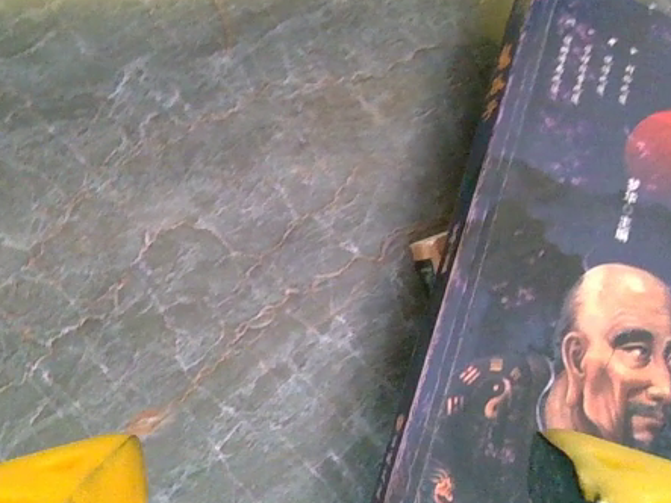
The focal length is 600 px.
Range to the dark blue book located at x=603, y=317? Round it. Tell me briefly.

About 19 centimeters.

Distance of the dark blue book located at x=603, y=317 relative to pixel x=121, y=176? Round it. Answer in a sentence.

That's roughly 15 centimeters.

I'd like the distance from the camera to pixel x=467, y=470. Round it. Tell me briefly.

17 centimeters from the camera.

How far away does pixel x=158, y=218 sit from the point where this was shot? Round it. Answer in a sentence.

It's 17 centimeters away.

